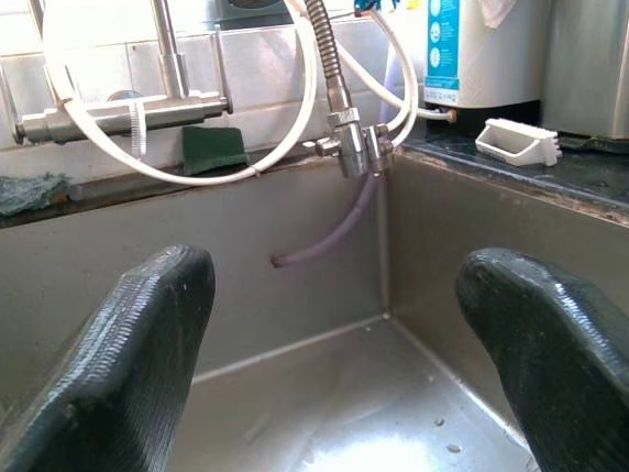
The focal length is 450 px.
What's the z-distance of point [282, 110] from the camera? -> approximately 47.4cm
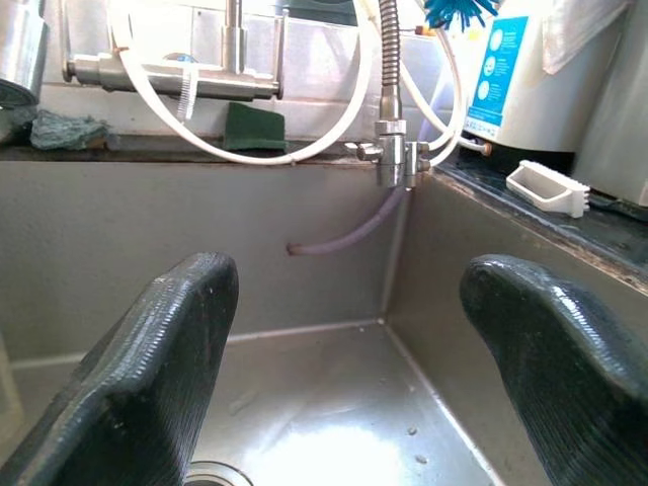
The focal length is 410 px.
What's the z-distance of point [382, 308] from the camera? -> approximately 52.2cm
